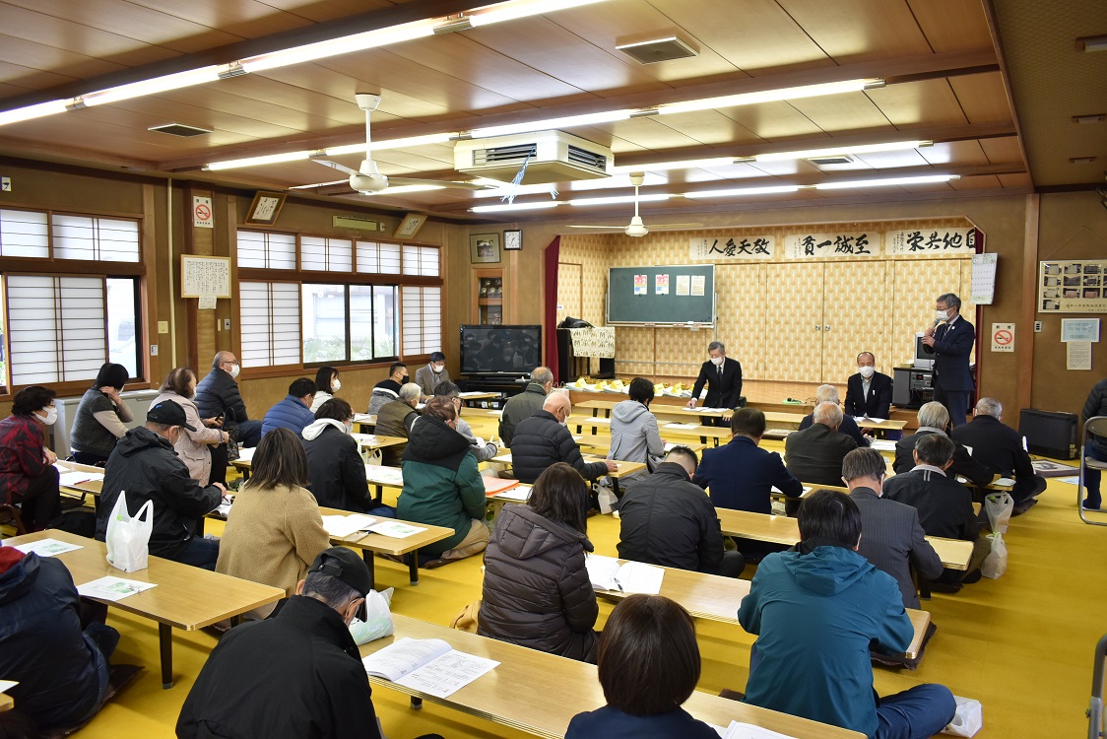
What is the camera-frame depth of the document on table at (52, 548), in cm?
403.9
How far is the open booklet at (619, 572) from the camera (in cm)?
363.5
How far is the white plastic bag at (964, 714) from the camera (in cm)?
328.5
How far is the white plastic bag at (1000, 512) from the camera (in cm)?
576.6
